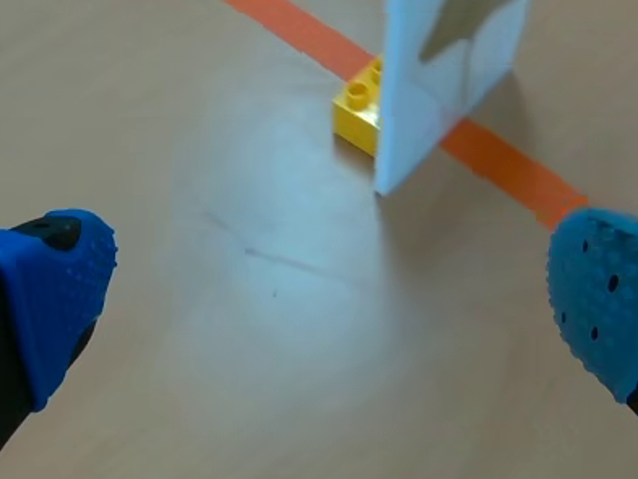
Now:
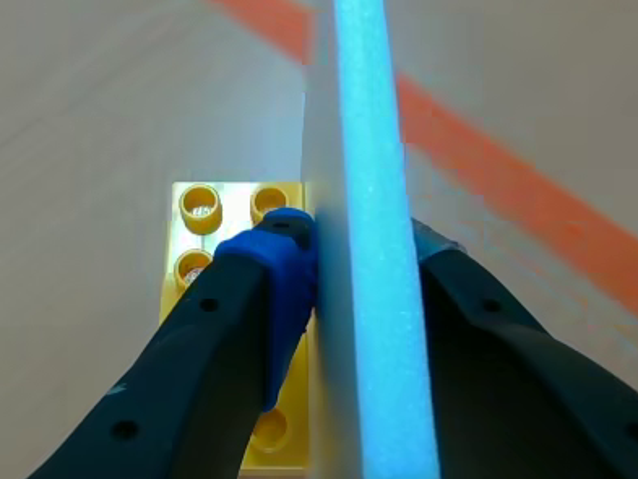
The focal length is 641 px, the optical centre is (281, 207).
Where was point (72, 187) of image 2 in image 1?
[67, 90]
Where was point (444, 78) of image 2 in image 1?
[336, 15]
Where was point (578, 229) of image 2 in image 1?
hidden
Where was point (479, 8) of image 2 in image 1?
out of view
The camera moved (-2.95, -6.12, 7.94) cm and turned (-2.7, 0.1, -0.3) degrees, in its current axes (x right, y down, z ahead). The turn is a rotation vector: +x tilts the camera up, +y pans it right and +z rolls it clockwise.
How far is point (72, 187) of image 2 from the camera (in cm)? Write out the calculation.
Same point in image 1: (67, 90)
Lens distortion: small
With the camera's turn undone = (67, 90) rotated by (2.7, -0.1, 0.3) degrees = (64, 57)
Shift in y = 57 - 187 = -130 px
Pixels from centre = 57 - 207 = -150 px
Depth = (focal length × move down - pixels from centre × move ahead) / shift = (641 × (-6.12) - (-150) × 7.94) / (-130) = (-3922.92 - (-1191)) / (-130) = -2731.92 / (-130) = 21.0 cm
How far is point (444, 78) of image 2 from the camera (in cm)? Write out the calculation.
Same point in image 1: (336, 15)
Lens distortion: small
With the camera's turn undone = (336, 15) rotated by (2.7, -0.1, 0.3) degrees = (337, -18)
Shift in x = 337 - 444 = -107 px
Pixels from centre = 337 - 281 = 56 px
Depth = (focal length × move right - pixels from centre × move ahead) / shift = (641 × (-2.95) - 56 × 7.94) / (-107) = (-1890.95 - 444.64) / (-107) = -2335.59 / (-107) = 21.8 cm
